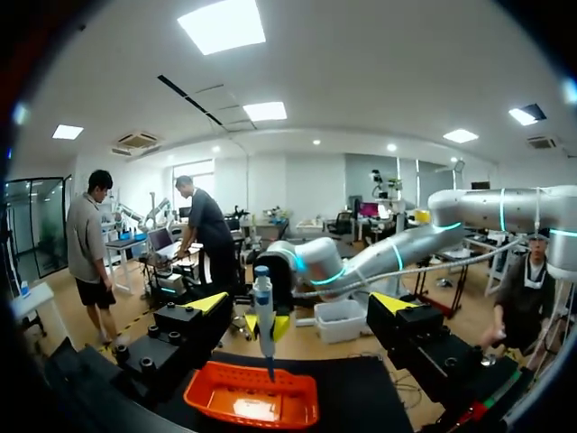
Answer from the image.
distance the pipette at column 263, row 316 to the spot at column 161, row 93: 2.62 metres
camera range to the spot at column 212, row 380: 0.36 metres
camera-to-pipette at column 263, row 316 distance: 0.23 metres
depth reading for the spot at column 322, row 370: 0.45 metres
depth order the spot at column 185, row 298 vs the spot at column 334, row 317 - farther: the spot at column 185, row 298
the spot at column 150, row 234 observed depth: 1.55 metres
